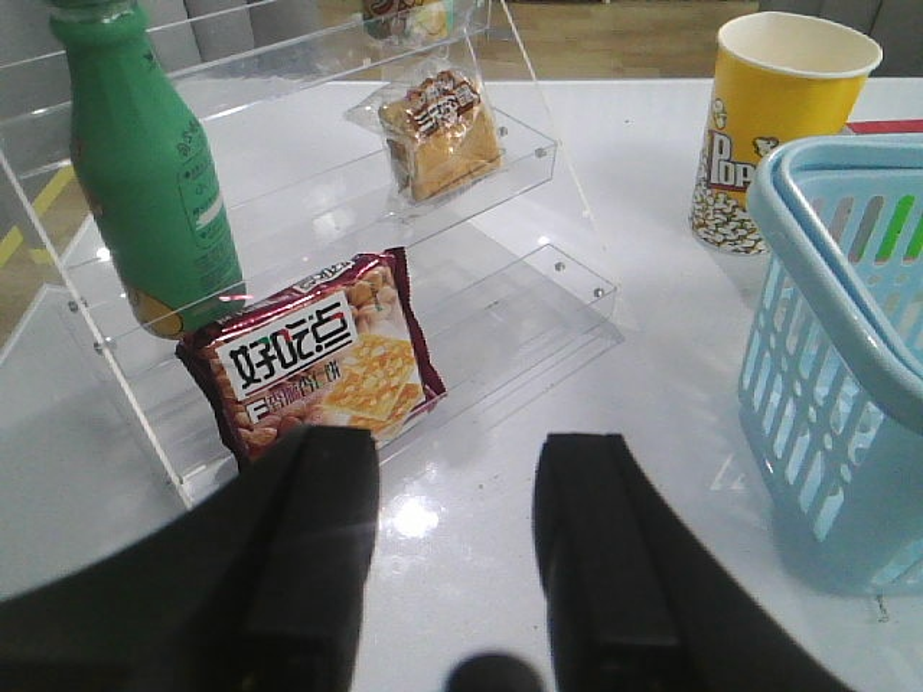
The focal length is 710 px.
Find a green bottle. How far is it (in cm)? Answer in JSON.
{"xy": [142, 162], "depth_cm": 34.2}
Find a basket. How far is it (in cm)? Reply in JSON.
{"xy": [831, 374], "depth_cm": 36.5}
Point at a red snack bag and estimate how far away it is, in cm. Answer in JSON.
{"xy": [328, 352], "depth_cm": 41.8}
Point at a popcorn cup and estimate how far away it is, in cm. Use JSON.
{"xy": [809, 90], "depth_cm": 51.6}
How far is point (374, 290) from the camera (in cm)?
42.8
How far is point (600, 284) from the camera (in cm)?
61.0
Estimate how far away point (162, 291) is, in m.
0.390
